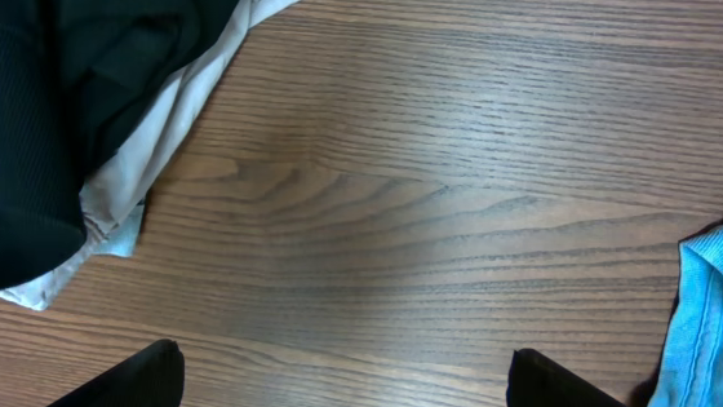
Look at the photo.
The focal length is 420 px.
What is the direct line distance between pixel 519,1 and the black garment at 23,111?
0.243 m.
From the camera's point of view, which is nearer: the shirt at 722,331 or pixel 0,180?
Pixel 0,180.
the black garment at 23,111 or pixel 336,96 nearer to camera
The black garment at 23,111.
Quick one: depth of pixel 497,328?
0.272 m.
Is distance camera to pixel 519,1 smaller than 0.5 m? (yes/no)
Yes.
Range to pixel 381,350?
0.279 m.
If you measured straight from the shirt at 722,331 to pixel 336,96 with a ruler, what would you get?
0.276 m.
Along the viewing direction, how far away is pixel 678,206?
0.253 m.
